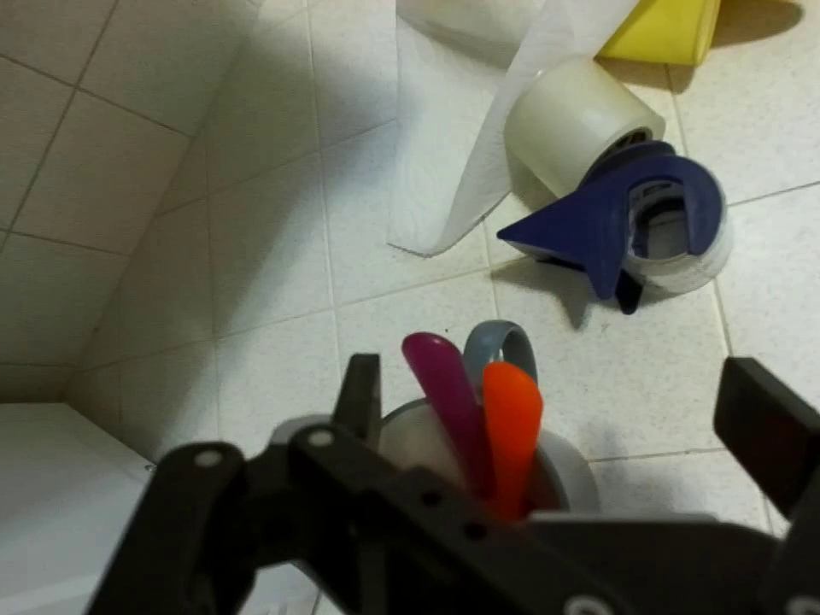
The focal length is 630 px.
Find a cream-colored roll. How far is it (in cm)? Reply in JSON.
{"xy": [577, 118], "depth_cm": 27.8}
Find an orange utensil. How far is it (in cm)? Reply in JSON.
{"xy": [512, 395], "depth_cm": 18.3}
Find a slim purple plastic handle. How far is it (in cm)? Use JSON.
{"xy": [433, 355], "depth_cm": 19.7}
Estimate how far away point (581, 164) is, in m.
0.277
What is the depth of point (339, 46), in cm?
42.3
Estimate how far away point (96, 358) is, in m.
0.516
